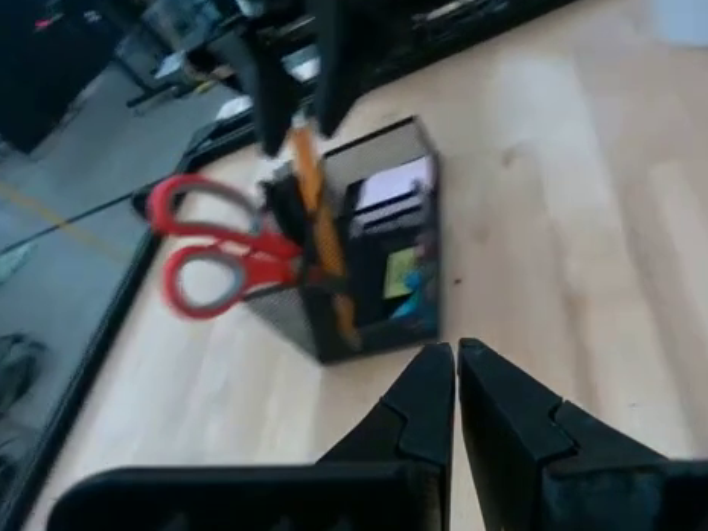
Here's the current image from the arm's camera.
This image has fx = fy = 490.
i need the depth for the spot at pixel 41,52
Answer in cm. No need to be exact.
453 centimeters
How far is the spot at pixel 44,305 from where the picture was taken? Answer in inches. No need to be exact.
127 inches
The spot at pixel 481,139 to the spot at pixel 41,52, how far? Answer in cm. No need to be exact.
523 centimeters
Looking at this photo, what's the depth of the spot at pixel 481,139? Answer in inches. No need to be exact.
18 inches
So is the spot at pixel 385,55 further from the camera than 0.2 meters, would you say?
Yep
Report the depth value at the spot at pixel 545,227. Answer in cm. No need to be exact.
35 centimeters
